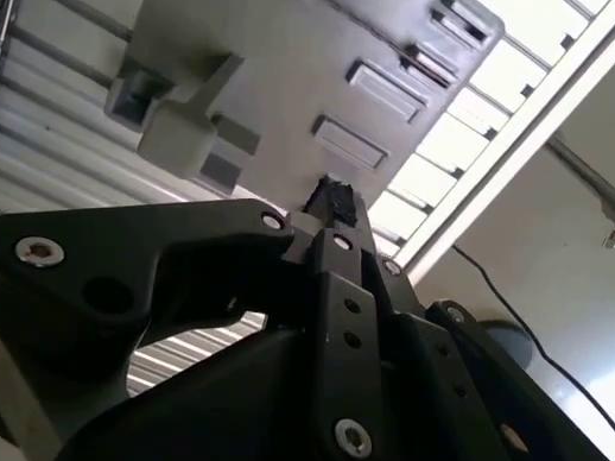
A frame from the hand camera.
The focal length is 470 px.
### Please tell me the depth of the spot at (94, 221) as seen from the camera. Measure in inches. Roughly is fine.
Roughly 3 inches from the viewpoint.

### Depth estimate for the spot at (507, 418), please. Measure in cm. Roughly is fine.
Depth: 9 centimetres.

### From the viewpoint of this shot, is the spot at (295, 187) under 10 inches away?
no

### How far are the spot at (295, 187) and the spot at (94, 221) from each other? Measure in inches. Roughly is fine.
Estimated: 12 inches.

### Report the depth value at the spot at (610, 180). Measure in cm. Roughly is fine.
It's roughly 122 centimetres from the lens.

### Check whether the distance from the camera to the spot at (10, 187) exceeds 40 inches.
no

